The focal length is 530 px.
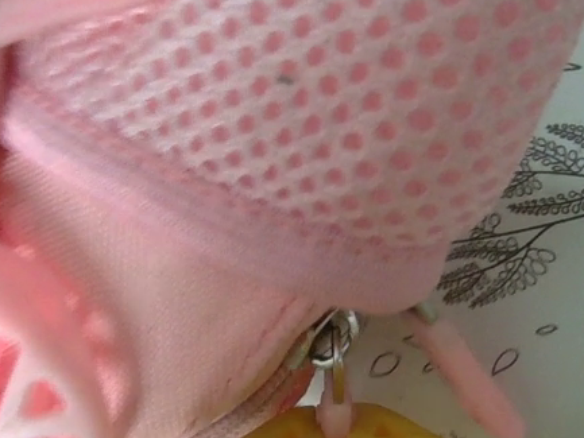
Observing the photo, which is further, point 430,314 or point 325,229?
point 430,314

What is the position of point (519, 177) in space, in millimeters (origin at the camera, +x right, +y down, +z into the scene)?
(37, -7, 84)

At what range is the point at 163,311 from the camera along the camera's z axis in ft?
0.231

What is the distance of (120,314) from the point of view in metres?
0.071

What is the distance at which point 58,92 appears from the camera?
64 mm

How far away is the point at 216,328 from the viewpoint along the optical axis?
7.1 centimetres

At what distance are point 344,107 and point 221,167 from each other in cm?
1.6

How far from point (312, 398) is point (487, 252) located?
0.041 metres

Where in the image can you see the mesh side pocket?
(336,61)

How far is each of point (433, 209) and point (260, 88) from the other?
2.5 cm

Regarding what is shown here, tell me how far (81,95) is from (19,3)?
0.011 meters

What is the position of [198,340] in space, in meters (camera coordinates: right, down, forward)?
(-0.013, 0.017, 0.072)

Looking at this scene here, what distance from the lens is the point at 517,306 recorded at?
8.7cm

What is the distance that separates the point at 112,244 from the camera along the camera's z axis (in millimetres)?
68

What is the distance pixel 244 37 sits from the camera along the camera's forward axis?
0.186 ft

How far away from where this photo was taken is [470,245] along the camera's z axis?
0.089 m

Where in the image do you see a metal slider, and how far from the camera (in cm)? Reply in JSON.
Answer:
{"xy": [331, 341], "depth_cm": 8.7}

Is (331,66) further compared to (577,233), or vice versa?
(577,233)
